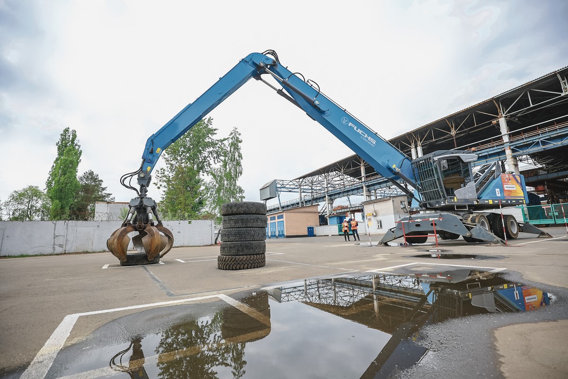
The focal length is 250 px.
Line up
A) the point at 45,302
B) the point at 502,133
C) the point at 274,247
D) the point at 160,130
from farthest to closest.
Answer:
the point at 502,133 > the point at 274,247 > the point at 160,130 > the point at 45,302

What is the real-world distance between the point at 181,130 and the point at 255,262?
498 cm

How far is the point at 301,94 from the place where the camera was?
9008 millimetres

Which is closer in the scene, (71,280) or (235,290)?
(235,290)

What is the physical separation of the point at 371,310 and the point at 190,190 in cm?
2517

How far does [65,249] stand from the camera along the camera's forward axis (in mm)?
17266

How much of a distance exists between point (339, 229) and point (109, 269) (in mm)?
32796

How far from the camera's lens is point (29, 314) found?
2703 millimetres

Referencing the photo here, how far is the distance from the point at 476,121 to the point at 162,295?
34938 mm

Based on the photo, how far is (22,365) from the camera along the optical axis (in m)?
1.56

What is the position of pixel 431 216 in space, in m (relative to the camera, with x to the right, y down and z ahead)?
(5.41, 0.98, 9.19)

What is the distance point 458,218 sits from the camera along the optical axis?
852 cm

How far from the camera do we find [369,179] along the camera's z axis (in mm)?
37781

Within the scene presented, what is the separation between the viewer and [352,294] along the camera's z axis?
2967 millimetres

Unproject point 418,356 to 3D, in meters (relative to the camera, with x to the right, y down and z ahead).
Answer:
(0.80, 1.00, 1.50)

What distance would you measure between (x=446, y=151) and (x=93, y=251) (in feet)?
73.1

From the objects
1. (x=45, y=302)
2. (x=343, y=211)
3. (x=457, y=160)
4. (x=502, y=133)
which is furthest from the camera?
(x=343, y=211)

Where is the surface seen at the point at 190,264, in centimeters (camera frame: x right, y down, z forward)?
(-266, 215, 719)

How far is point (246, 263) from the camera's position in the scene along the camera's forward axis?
5.65m

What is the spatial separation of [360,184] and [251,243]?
1416 inches

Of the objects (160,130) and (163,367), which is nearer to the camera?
(163,367)

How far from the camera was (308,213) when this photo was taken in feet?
142

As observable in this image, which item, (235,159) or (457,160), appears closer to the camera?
(457,160)
